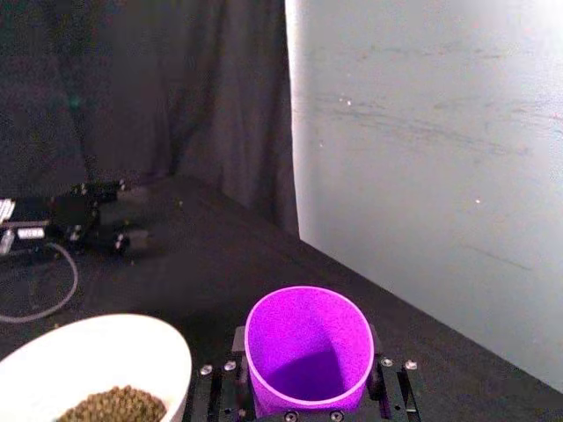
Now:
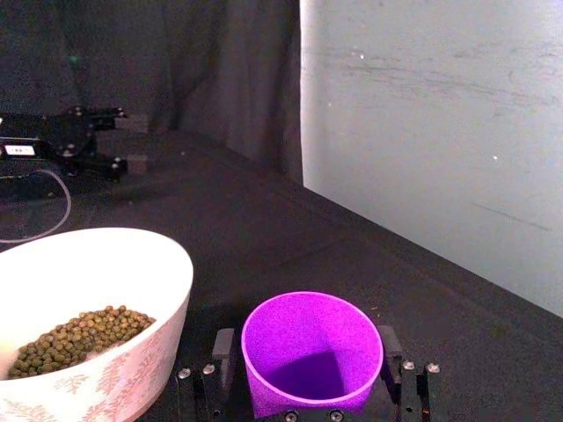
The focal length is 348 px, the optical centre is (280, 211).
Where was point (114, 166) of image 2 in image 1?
[118, 245]
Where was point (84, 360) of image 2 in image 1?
out of view
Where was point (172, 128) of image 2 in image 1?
[170, 174]
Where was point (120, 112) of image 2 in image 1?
[122, 185]
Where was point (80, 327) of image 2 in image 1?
[89, 410]
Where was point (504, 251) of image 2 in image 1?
[493, 290]
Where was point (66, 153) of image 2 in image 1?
[73, 235]
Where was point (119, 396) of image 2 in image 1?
out of view
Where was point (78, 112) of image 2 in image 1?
[83, 191]
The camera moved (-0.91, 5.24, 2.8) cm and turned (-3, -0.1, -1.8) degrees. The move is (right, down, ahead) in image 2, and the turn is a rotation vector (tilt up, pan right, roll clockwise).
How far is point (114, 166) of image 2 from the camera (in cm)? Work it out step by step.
In image 1: (118, 245)
Lens distortion: small
With the camera's turn undone = (118, 245) rotated by (3, 0.1, 1.8) degrees = (119, 222)
Parallax in y = 222 - 166 = 56 px
Pixels from centre = 222 - 211 = 11 px
Depth = (focal length * move down - pixels from centre * move ahead) / parallax = (348 * 5.24 - 11 * 2.8) / 56 = (1823.52 - 30.8) / 56 = 1792.72 / 56 = 32.0 cm
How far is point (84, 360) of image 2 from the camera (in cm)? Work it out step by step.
In image 1: out of view, so can't triangulate
Depth ≈ 22.5 cm
